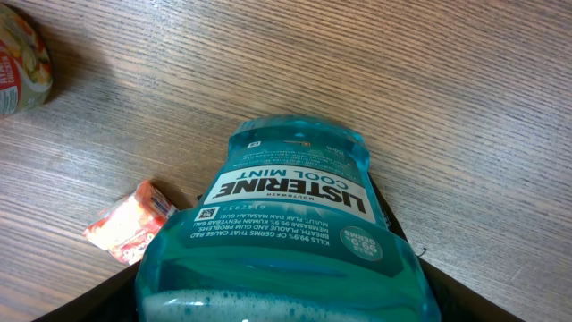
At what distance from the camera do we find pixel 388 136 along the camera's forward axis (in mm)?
178

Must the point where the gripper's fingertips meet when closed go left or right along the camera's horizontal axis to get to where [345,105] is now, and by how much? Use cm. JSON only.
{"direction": "right", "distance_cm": 3.7}

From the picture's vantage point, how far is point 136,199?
0.179m

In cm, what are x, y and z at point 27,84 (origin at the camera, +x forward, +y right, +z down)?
(16.0, -14.3, -4.2)

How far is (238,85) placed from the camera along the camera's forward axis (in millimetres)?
174

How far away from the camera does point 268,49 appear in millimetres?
165

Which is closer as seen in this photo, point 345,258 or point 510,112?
point 345,258

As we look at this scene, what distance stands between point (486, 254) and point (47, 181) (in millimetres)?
326

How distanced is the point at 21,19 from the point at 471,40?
25.1 cm

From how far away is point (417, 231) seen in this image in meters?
0.203

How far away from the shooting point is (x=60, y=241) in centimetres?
23.7

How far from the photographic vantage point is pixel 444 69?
160 mm

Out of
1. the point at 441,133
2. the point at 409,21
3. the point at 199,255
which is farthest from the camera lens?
the point at 441,133

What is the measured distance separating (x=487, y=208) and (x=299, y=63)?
15.6 centimetres

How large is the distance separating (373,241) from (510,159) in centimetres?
15.8

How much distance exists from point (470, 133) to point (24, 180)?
0.311 meters

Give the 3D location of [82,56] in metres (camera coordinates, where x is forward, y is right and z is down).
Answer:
(0.175, -0.122, -0.063)

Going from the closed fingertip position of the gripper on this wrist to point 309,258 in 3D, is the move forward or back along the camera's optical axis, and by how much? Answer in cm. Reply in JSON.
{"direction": "back", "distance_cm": 3.1}

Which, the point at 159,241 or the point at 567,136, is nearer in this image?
the point at 159,241

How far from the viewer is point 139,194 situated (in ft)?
0.597

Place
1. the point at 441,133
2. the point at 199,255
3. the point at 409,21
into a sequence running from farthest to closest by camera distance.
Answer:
the point at 441,133 → the point at 409,21 → the point at 199,255

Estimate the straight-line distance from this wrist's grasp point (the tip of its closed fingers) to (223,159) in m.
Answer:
0.113

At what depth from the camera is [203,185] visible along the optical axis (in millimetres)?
203

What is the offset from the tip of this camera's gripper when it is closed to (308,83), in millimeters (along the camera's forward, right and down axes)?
(75, 15, -80)

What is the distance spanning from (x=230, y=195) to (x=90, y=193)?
0.182 m

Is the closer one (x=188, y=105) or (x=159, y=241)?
(x=159, y=241)

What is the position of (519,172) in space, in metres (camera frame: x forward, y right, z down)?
(0.180, 0.148, 0.007)
